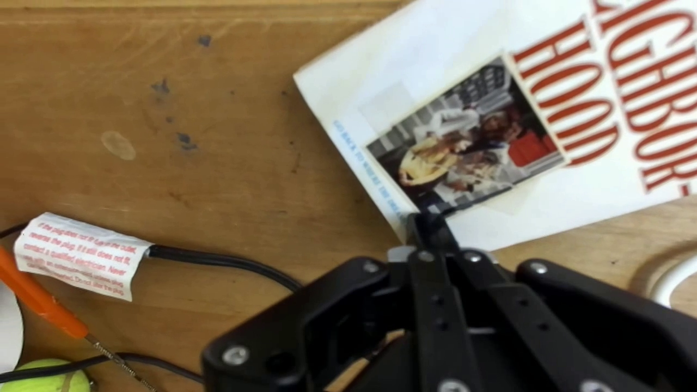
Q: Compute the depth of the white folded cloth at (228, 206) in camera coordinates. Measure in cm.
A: not in the image
Q: How far is pixel (392, 22) from the desk at (163, 185)? Measure in cm.
A: 14.0
